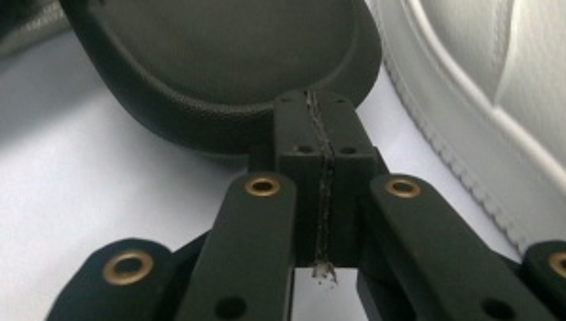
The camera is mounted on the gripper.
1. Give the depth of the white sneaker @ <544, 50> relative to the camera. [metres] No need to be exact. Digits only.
0.10
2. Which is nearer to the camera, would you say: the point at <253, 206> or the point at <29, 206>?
point at <253, 206>
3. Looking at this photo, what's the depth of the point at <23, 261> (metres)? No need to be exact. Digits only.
0.12
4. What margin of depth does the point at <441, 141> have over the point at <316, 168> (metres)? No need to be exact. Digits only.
0.06
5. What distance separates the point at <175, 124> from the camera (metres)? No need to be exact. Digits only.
0.10
